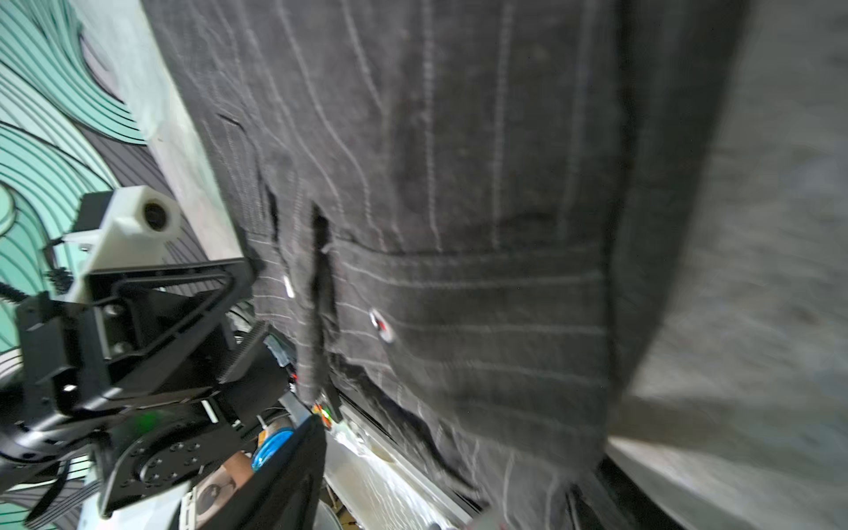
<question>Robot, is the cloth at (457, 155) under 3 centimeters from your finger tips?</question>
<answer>No.</answer>
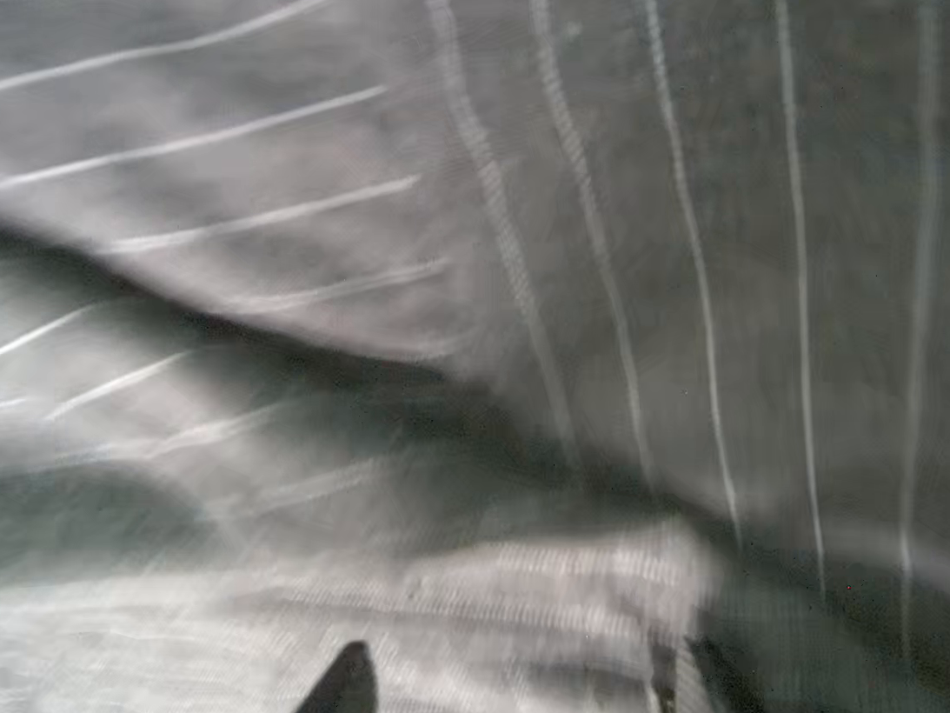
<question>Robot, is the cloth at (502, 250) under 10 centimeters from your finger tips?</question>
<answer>Yes.</answer>
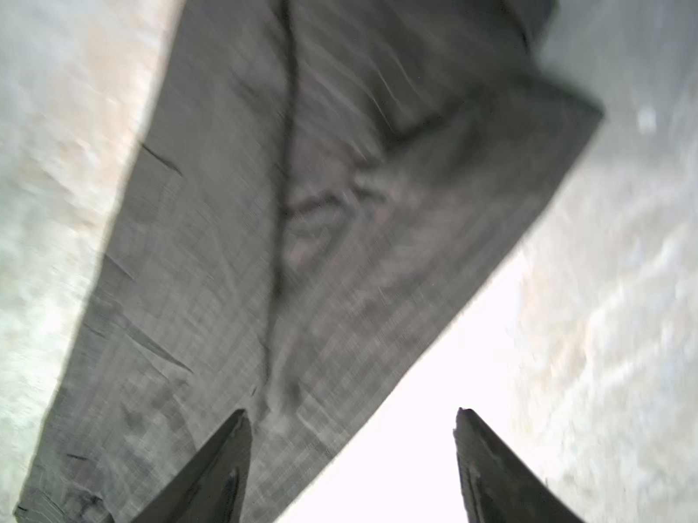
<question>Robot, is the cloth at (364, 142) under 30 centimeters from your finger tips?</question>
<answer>Yes.</answer>
